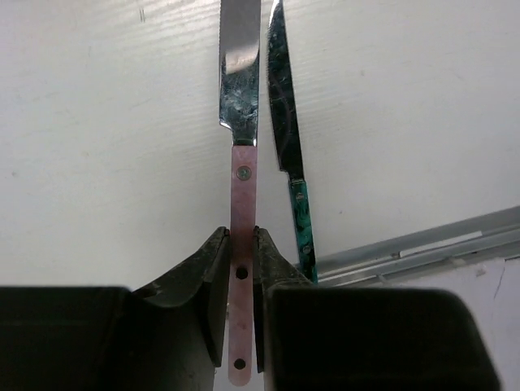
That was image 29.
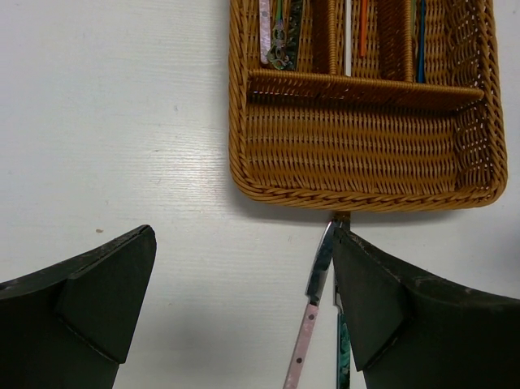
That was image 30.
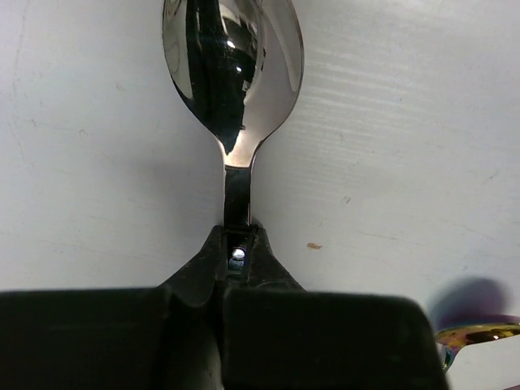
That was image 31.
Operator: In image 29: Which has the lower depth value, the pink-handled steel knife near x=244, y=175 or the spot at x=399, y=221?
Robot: The pink-handled steel knife near x=244, y=175.
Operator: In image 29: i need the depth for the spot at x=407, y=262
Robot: 0.276 m.
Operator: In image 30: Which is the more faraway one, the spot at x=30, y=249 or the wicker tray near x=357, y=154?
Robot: The wicker tray near x=357, y=154.
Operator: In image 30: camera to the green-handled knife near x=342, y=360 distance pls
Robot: 0.340 m.
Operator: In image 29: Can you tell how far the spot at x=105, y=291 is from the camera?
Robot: 0.036 m.
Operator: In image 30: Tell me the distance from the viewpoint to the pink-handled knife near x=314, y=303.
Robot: 0.343 m.
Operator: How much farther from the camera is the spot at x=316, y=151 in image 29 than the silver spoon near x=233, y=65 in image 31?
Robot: 0.135 m.
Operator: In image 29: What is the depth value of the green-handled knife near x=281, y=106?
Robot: 0.215 m.
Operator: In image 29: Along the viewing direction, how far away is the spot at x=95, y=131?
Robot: 0.216 m.
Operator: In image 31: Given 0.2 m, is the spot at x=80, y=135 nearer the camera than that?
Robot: Yes.
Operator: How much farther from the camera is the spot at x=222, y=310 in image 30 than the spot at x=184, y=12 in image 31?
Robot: 0.243 m.
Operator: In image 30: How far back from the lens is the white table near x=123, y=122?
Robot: 0.340 m.
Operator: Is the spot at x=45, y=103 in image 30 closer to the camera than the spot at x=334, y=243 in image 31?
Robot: No.
